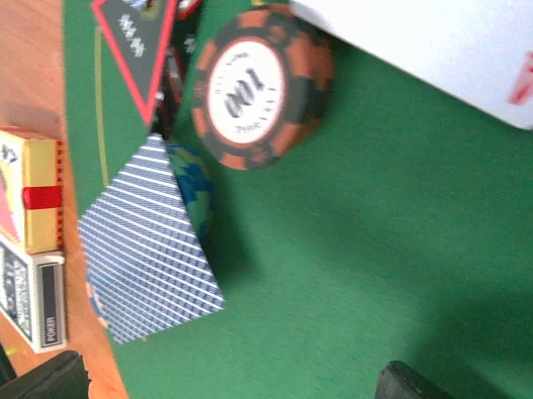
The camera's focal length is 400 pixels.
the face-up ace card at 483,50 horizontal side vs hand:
right
